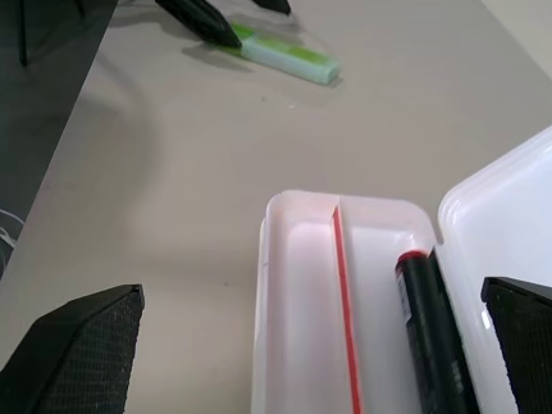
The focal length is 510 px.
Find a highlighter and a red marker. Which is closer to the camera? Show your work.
Highlighter: pixel (284, 55), depth: about 39.2 cm
Red marker: pixel (445, 410), depth: about 19.8 cm
Compare the depths: 19.8 < 39.2
Closer: red marker
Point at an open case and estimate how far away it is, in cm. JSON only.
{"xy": [410, 372], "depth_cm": 22.2}
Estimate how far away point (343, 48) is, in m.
0.444
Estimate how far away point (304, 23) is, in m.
0.473
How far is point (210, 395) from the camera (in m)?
0.206
